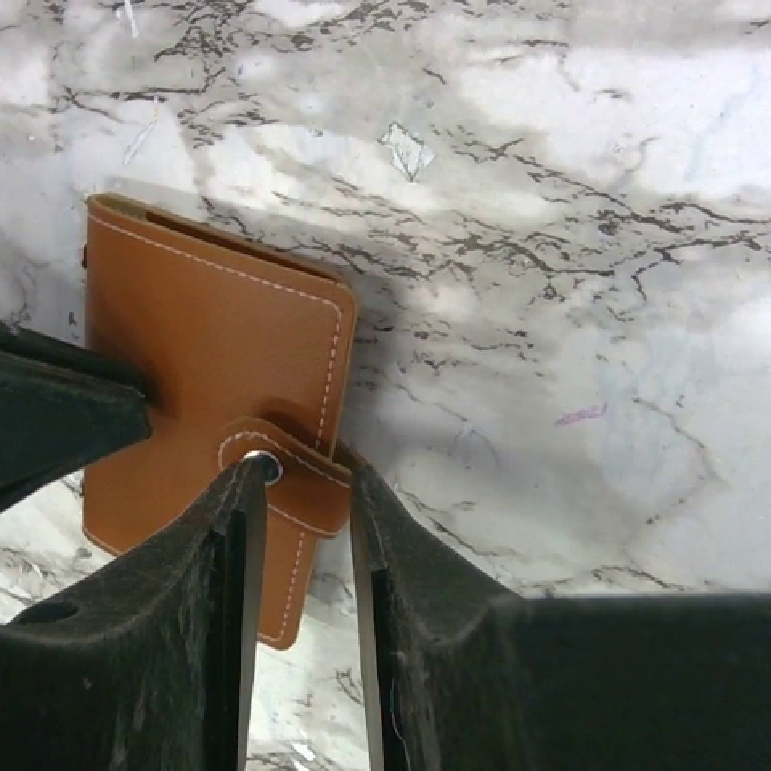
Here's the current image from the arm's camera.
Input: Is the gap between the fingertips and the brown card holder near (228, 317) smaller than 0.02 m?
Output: No.
